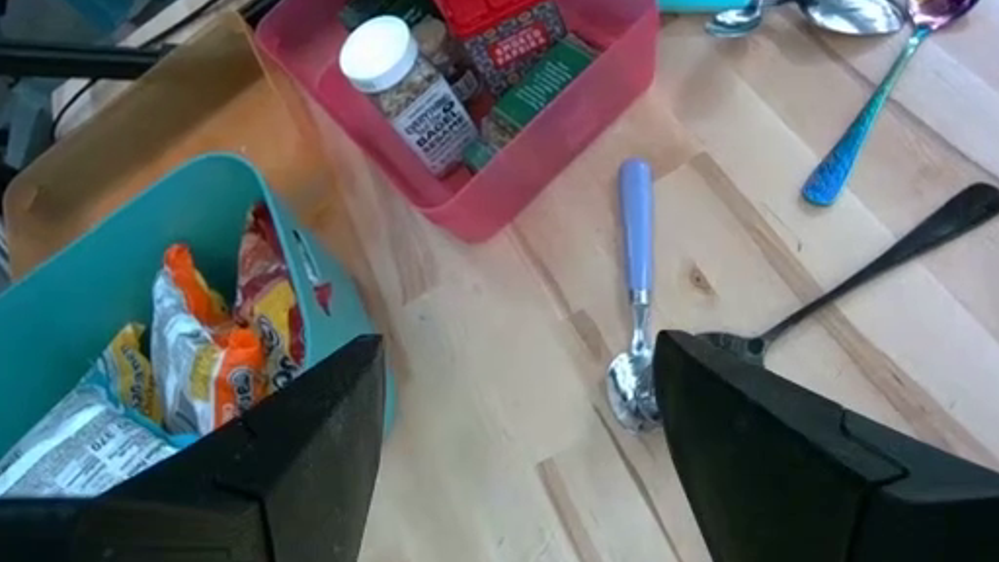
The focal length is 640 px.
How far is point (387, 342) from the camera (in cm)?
40.7
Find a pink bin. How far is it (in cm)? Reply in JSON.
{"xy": [469, 203], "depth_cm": 36.0}
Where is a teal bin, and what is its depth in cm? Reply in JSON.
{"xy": [4, 363], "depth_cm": 40.7}
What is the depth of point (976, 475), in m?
0.06
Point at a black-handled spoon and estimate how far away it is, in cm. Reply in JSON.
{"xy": [980, 201], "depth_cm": 30.7}
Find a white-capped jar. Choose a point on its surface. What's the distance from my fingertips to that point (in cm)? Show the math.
Where the fingertips would meet: pixel (533, 368), depth ≈ 10.9 cm
White-capped jar: pixel (391, 75), depth ≈ 35.0 cm
Forward = object depth − fingertip depth = 35.0 − 10.9 = 24.1 cm
Right of the fingertips ≈ -5.5 cm
Down from the fingertips ≈ -12.0 cm
Straight-line distance = √(forward² + right² + down²) = √(24.1² + (-5.5)² + (-12.0)²) = 27.5 cm
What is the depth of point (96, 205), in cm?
55.8
